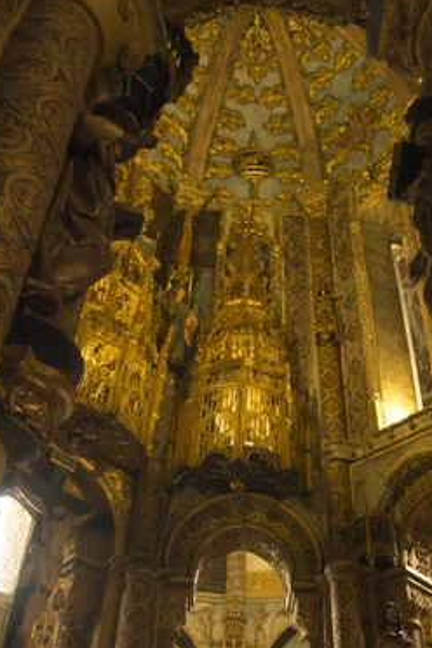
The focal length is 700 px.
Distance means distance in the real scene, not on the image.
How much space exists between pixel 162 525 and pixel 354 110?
383 inches

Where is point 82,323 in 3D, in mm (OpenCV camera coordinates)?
(-1914, 0, 10348)

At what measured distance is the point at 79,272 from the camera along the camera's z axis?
13.3 ft

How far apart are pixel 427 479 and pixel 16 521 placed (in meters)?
8.10

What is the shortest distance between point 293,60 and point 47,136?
13.5m

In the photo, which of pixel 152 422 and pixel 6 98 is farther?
pixel 152 422

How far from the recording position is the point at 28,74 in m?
3.98

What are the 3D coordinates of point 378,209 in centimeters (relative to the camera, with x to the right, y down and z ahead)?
(319, -222, 1369)

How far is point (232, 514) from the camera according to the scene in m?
10.1

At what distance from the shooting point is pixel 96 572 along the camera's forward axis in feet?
30.8

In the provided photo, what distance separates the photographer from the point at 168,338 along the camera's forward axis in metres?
11.6

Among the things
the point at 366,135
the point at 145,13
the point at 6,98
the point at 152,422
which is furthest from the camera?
the point at 366,135

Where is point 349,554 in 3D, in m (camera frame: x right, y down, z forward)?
(1.73, 3.00, 8.87)

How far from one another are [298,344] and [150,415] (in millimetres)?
3176

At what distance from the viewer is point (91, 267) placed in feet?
13.5

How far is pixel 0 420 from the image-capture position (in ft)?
11.8

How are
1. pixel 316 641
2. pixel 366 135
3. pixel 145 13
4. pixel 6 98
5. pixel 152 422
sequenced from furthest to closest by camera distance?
pixel 366 135 > pixel 152 422 > pixel 316 641 > pixel 145 13 > pixel 6 98

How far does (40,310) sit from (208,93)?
43.8ft

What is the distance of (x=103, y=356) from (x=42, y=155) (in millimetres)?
6757

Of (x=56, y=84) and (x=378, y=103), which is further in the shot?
(x=378, y=103)

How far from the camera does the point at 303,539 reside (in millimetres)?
9594

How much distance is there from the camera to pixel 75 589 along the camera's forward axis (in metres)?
9.18

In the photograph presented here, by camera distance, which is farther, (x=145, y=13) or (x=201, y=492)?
(x=201, y=492)
